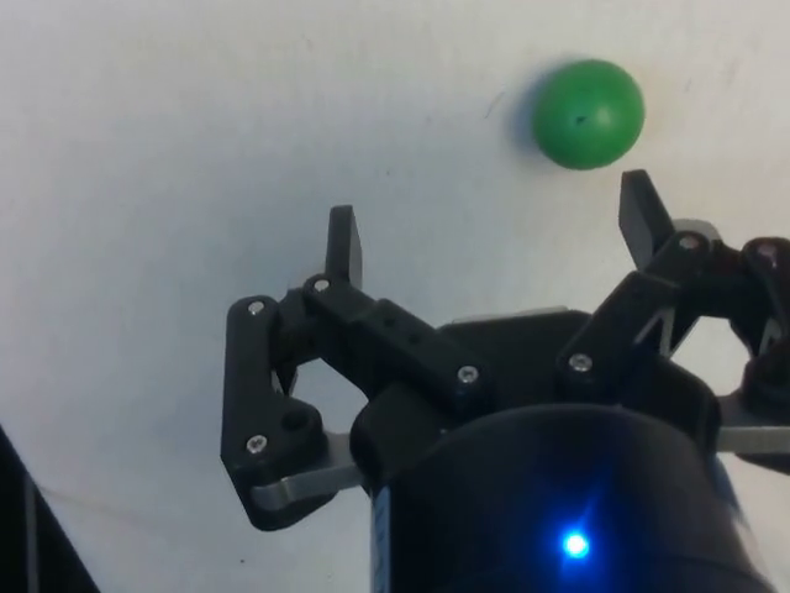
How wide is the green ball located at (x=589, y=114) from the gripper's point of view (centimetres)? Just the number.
4.4
